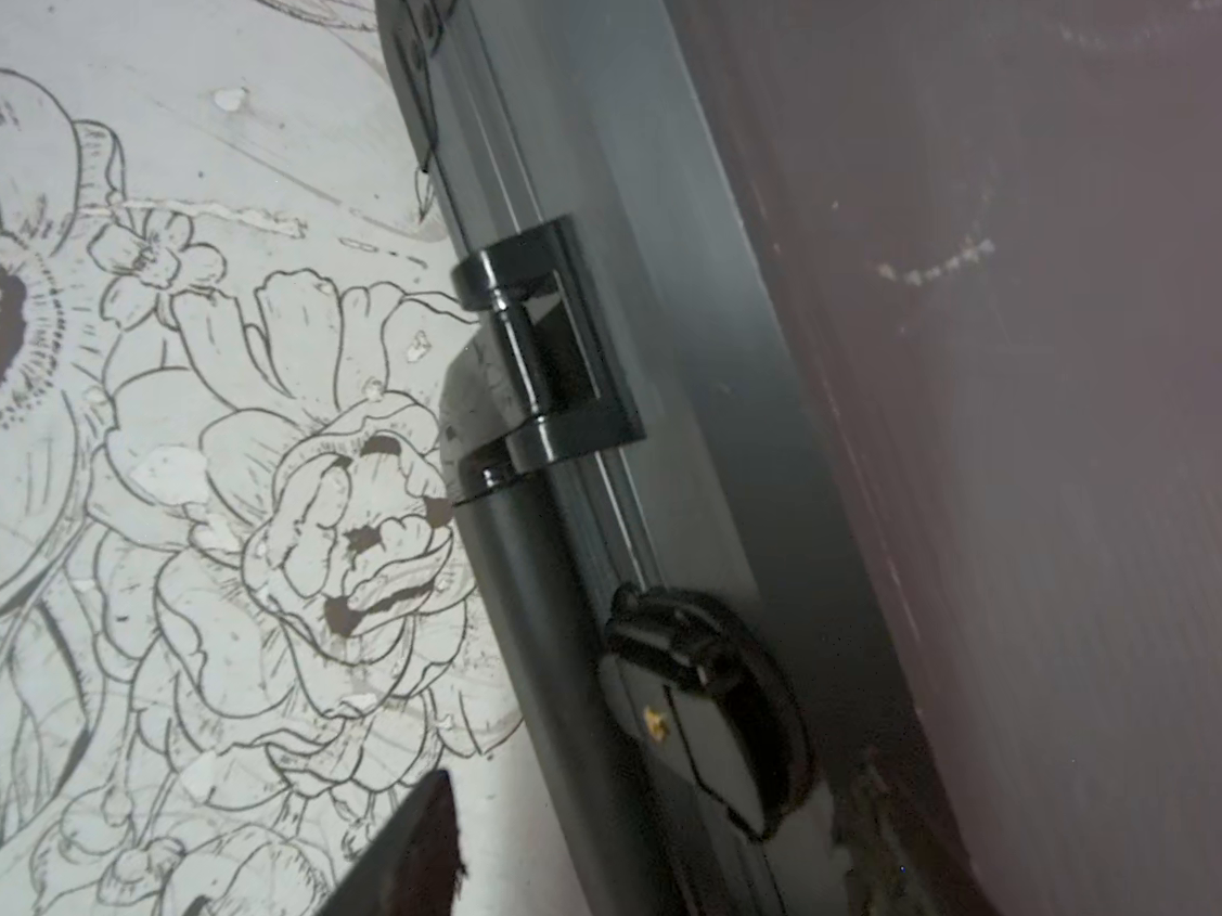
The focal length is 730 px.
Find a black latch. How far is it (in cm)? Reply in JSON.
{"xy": [691, 684], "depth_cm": 10.8}
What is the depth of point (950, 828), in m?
0.100
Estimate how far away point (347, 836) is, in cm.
15.3
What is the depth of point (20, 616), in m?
0.136
